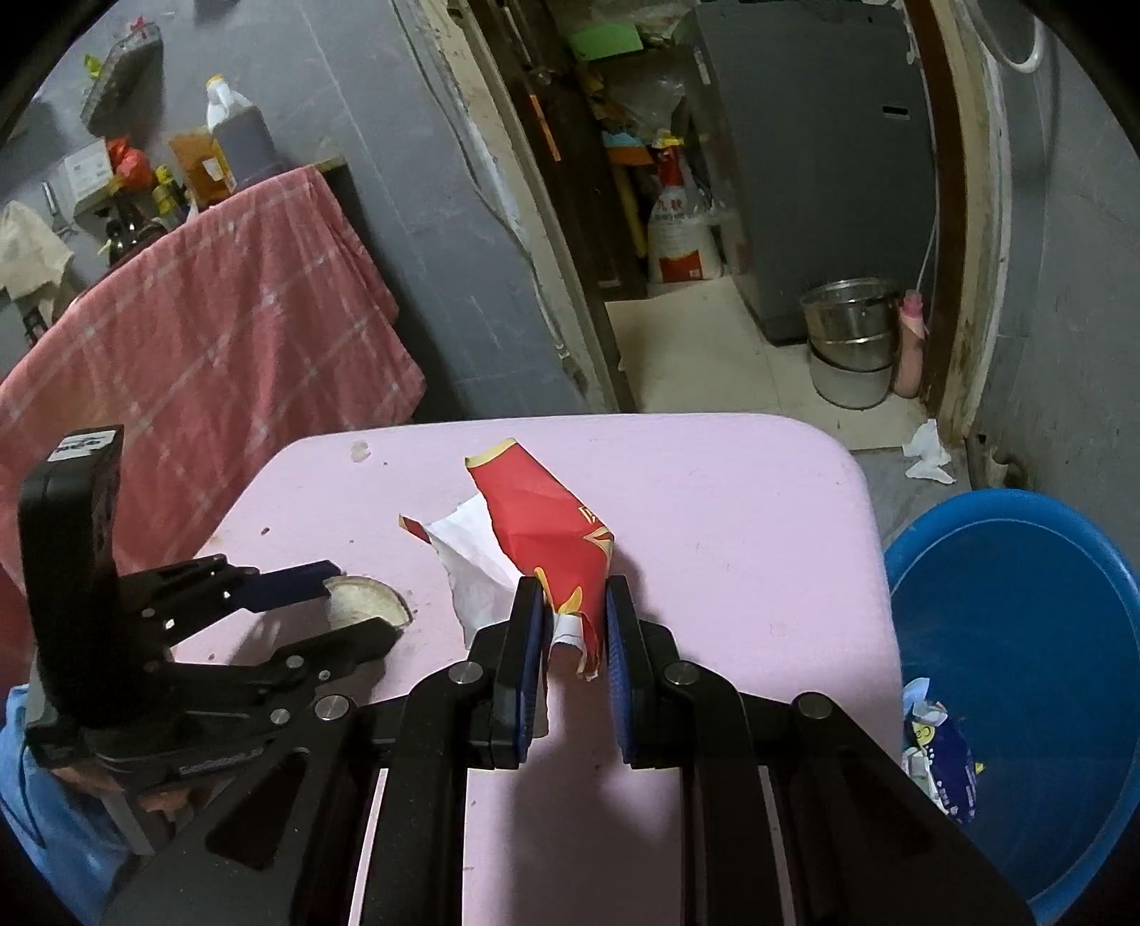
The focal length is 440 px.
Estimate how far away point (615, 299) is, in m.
1.429
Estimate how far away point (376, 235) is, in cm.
57.0
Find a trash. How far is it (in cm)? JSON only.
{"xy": [924, 445], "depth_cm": 63.8}
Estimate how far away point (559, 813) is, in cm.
10.3
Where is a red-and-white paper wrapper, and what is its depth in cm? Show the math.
Location: (524, 526)
Endpoints: (464, 628), (592, 512)
Apparent size = √((592 − 464)² + (628 − 512)²) = 173 px
True size ≈ 5.6 cm
Distance from the camera = focal length × true size ÷ apparent size = 440 × 5.6 ÷ 173 = 14.2 cm
